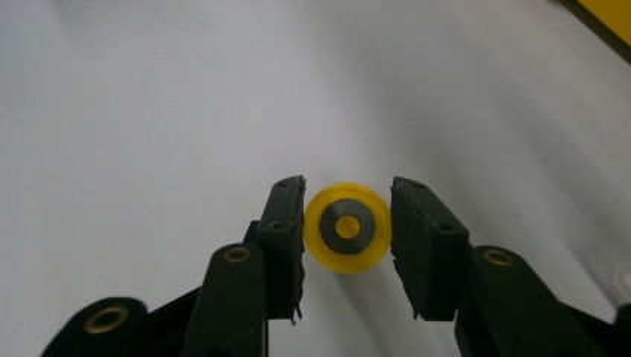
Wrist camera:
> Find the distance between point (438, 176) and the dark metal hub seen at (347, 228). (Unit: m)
0.068 m
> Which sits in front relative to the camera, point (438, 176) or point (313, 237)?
Point (313, 237)
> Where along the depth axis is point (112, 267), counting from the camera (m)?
0.138 m
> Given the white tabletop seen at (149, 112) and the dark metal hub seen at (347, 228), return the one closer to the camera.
The dark metal hub
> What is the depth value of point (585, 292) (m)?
0.121 m
